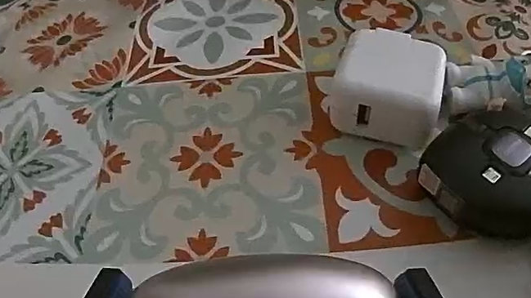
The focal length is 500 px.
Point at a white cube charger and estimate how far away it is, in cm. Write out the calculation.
Position in the image: (388, 86)
Edges: (334, 73), (442, 99)
Apparent size = √((442 - 334)² + (99 - 73)²) = 111 px
True size ≈ 4.4 cm
Depth = focal length · true size / apparent size = 500 · 4.4 / 111 = 19.8 cm
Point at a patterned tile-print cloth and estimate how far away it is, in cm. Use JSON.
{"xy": [133, 101], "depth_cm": 23.9}
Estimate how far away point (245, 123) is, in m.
0.22
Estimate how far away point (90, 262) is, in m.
0.18
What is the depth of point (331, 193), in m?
0.20
